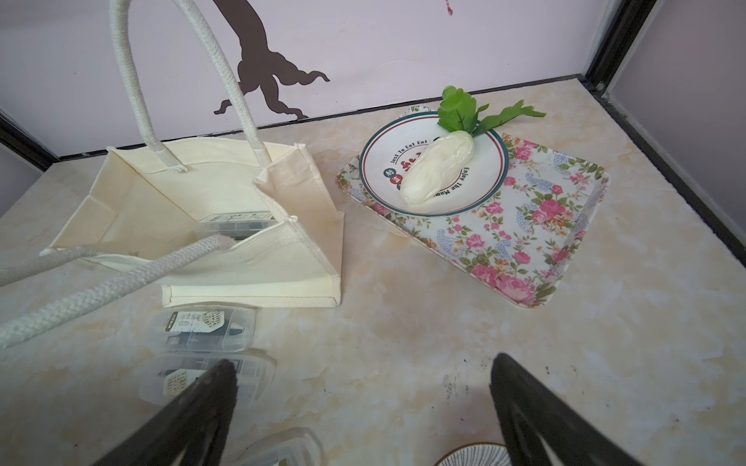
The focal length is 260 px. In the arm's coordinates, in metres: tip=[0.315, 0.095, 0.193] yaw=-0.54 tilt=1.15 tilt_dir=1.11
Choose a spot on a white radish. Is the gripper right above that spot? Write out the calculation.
White radish: at (433, 172)
Going straight down, the gripper lands at: (402, 419)
Offset right in the image ≈ 0.062 m
Offset up in the image ≈ 0.229 m
Image right, in the arm's axes = (cos(yaw), sin(yaw)) = (cos(-0.54), sin(-0.54)) = (0.858, -0.514)
Image up, in the arm's axes = (-sin(yaw), cos(yaw)) = (0.514, 0.858)
Move = offset right * image right + offset up * image up = 0.062 * (0.858, -0.514) + 0.229 * (0.514, 0.858) = (0.171, 0.165) m
Goal = tip + move = (0.315, 0.095) + (0.171, 0.165) = (0.486, 0.260) m
Length of the move = sqrt(0.171^2 + 0.165^2) = 0.238 m
Lined up (within 0.02 m)? 0.238 >= 0.02, so no
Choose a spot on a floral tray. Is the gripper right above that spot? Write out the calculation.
Floral tray: at (511, 241)
Going straight down, the gripper lands at: (402, 419)
Offset right in the image ≈ 0.142 m
Offset up in the image ≈ 0.158 m
Image right, in the arm's axes = (cos(yaw), sin(yaw)) = (cos(-0.54), sin(-0.54)) = (0.858, -0.514)
Image up, in the arm's axes = (-sin(yaw), cos(yaw)) = (0.514, 0.858)
Move = offset right * image right + offset up * image up = 0.142 * (0.858, -0.514) + 0.158 * (0.514, 0.858) = (0.203, 0.063) m
Goal = tip + move = (0.315, 0.095) + (0.203, 0.063) = (0.518, 0.158) m
Length of the move = sqrt(0.203^2 + 0.063^2) = 0.213 m
Lined up (within 0.02 m)? 0.213 >= 0.02, so no
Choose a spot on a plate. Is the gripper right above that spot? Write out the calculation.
Plate: at (400, 141)
Going straight down, the gripper lands at: (402, 419)
Offset right in the image ≈ 0.029 m
Offset up in the image ≈ 0.339 m
Image right, in the arm's axes = (cos(yaw), sin(yaw)) = (cos(-0.54), sin(-0.54)) = (0.858, -0.514)
Image up, in the arm's axes = (-sin(yaw), cos(yaw)) = (0.514, 0.858)
Move = offset right * image right + offset up * image up = 0.029 * (0.858, -0.514) + 0.339 * (0.514, 0.858) = (0.199, 0.276) m
Goal = tip + move = (0.315, 0.095) + (0.199, 0.276) = (0.514, 0.371) m
Length of the move = sqrt(0.199^2 + 0.276^2) = 0.340 m
Lined up (within 0.02 m)? 0.340 >= 0.02, so no
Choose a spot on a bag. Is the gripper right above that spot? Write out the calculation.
Bag: at (161, 185)
Going straight down, the gripper lands at: (402, 419)
Offset right in the image ≈ -0.258 m
Offset up in the image ≈ 0.206 m
Image right, in the arm's axes = (cos(yaw), sin(yaw)) = (cos(-0.54), sin(-0.54)) = (0.858, -0.514)
Image up, in the arm's axes = (-sin(yaw), cos(yaw)) = (0.514, 0.858)
Move = offset right * image right + offset up * image up = -0.258 * (0.858, -0.514) + 0.206 * (0.514, 0.858) = (-0.115, 0.309) m
Goal = tip + move = (0.315, 0.095) + (-0.115, 0.309) = (0.200, 0.404) m
Length of the move = sqrt((-0.115)^2 + 0.309^2) = 0.330 m
Lined up (within 0.02 m)? 0.330 >= 0.02, so no
